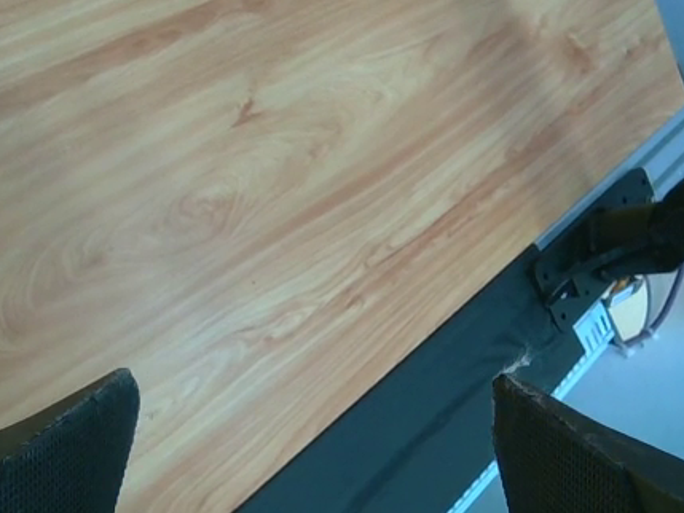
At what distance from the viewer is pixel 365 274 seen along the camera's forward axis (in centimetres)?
44.2

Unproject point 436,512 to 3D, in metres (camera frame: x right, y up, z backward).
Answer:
(0.070, -0.191, -0.452)

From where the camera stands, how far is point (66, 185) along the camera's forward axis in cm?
33.5

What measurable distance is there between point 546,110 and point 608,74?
0.110 metres

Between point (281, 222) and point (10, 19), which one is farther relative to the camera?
point (281, 222)

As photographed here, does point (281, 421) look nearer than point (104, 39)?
No

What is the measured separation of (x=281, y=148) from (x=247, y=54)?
0.063 metres

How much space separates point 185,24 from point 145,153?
0.282 ft

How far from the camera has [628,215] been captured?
540mm

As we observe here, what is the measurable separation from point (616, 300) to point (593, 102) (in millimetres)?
190

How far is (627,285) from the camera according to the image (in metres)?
0.606

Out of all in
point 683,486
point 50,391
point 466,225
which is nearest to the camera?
point 683,486

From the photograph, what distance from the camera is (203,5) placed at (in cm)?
39.2

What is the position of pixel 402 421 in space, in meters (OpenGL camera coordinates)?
(0.043, -0.119, -0.445)

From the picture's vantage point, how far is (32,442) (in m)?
0.094

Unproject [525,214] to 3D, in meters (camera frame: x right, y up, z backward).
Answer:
(0.156, 0.035, -0.543)

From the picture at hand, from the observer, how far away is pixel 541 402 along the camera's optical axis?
12.0cm

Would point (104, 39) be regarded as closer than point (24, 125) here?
No

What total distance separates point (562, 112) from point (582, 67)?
0.058m

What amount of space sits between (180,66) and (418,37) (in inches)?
7.82

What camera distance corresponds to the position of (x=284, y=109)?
41.8 centimetres

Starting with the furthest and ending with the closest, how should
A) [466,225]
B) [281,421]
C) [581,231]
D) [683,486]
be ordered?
[581,231]
[466,225]
[281,421]
[683,486]

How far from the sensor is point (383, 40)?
47.1 centimetres
